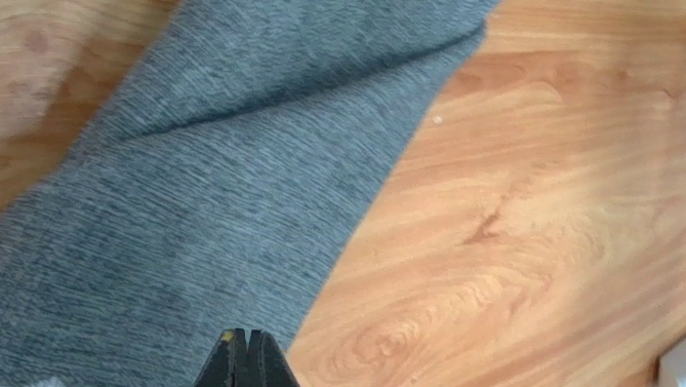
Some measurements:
Need to know if the case seen at 234,168 is further from the camera than the spot at pixel 531,164. Answer: No.
Is the camera more than 40 centimeters away from the spot at pixel 465,27? Answer: No.
For this image, determine the depth of the spot at pixel 454,321. Answer: Close to 28.6 centimeters.
